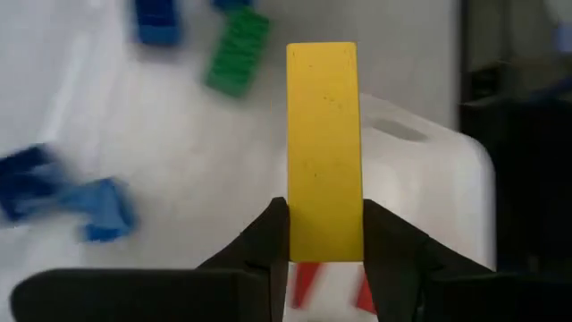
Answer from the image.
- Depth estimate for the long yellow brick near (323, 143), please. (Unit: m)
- Depth: 0.096 m.
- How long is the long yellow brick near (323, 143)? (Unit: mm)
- Estimated 74 mm.
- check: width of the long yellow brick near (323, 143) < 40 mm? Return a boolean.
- true
